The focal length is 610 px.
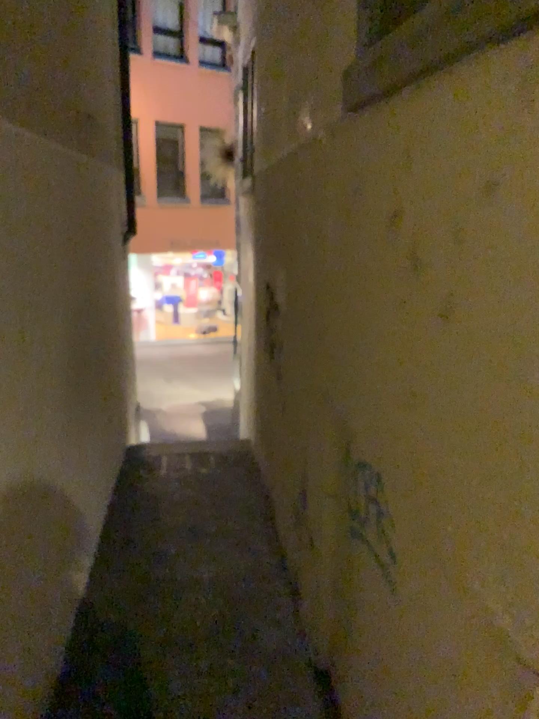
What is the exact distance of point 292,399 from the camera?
344 cm

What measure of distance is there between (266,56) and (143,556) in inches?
134

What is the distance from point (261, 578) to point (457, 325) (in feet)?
9.67

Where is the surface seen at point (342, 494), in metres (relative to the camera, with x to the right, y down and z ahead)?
(0.31, 0.59, 2.51)

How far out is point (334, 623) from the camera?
2.78 meters

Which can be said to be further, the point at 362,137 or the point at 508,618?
the point at 362,137

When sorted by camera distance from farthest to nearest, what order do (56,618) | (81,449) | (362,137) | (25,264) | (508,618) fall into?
(81,449) > (56,618) > (25,264) > (362,137) > (508,618)

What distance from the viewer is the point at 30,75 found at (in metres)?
2.87

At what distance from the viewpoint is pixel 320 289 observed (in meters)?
2.64

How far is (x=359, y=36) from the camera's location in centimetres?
192

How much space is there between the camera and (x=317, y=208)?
2.63 m

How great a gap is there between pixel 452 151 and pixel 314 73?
1.46m

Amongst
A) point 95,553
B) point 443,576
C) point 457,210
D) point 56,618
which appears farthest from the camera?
point 95,553

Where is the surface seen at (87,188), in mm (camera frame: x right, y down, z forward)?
(-1266, -1140, 4227)

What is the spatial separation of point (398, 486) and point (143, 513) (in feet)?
11.2

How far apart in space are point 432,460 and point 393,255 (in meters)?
0.60

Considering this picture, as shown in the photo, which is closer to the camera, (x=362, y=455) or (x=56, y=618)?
(x=362, y=455)

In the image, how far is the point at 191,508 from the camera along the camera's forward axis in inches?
192

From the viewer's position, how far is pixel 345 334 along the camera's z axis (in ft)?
7.44

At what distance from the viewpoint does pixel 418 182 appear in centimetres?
153

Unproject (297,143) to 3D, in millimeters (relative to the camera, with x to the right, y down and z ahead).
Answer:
(148, -1055, 3068)

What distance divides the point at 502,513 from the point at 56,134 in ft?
10.0

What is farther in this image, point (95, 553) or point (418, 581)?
point (95, 553)
